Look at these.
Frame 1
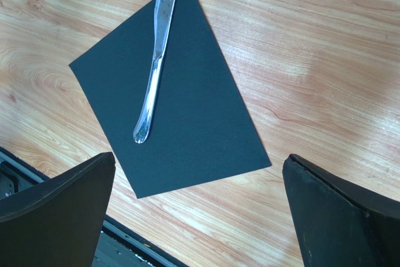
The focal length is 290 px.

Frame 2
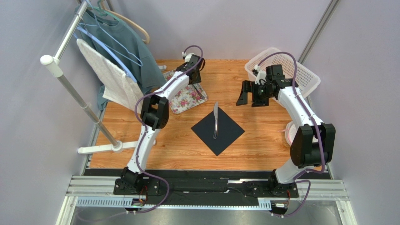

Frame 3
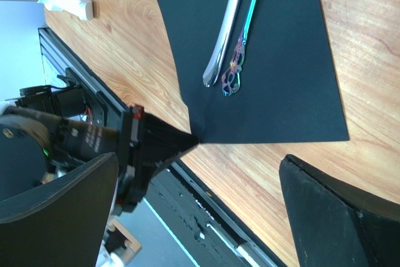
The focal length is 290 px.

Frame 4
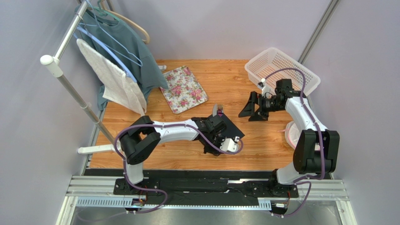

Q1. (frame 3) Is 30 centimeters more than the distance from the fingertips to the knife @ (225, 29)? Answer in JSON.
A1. {"answer": true}

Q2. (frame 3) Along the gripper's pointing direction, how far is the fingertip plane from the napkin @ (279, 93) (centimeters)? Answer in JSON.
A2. {"answer_cm": 11.4}

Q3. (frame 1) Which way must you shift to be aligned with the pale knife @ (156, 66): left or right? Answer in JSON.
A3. {"answer": "left"}

